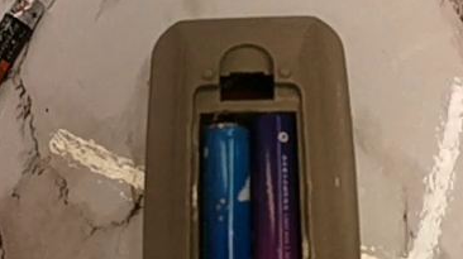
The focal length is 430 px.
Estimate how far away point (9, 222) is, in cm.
10.5
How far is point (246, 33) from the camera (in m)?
0.10
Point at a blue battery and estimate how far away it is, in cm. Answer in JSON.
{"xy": [224, 142], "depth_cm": 9.1}
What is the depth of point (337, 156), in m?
0.09
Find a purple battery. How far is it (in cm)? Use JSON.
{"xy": [275, 178], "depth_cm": 8.8}
